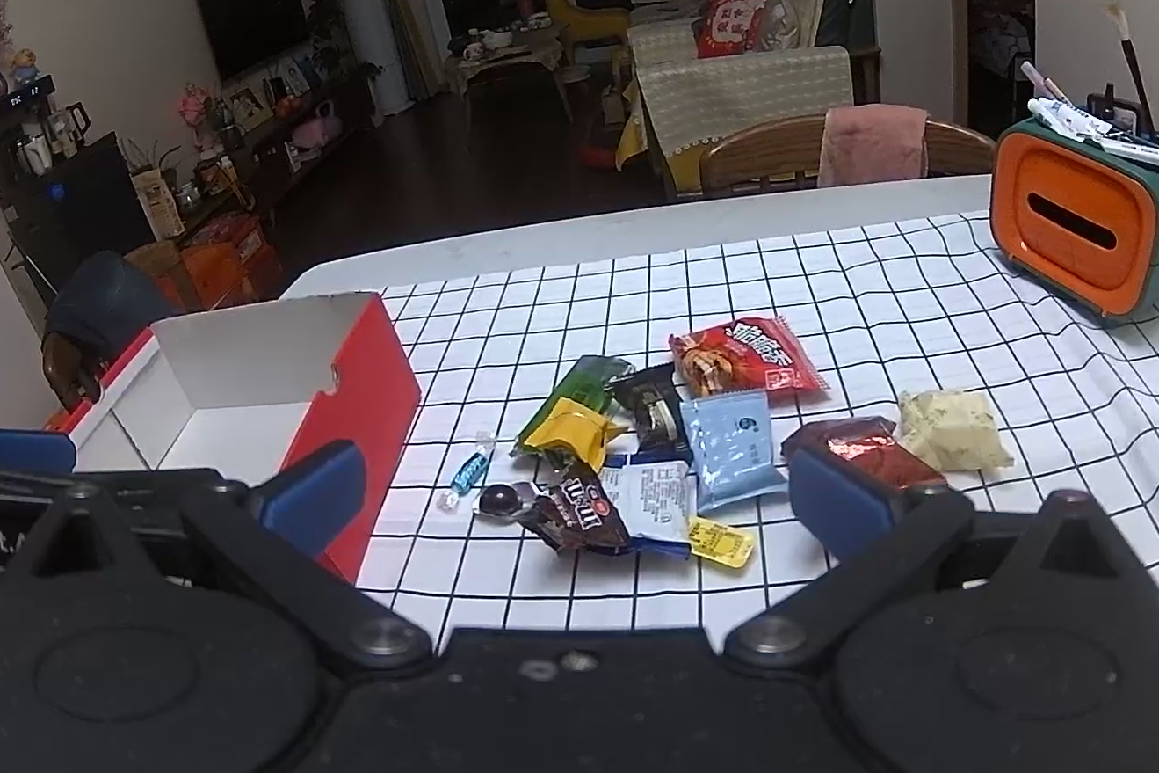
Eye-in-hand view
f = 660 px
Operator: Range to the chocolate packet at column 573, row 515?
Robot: 14.2 in
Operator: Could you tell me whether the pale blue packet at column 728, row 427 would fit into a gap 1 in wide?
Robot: nope
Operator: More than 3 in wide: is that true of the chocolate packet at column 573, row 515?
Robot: nope
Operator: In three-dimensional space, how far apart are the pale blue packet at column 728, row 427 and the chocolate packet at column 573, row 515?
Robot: 5.0 in
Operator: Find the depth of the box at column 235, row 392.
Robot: 23.1 in
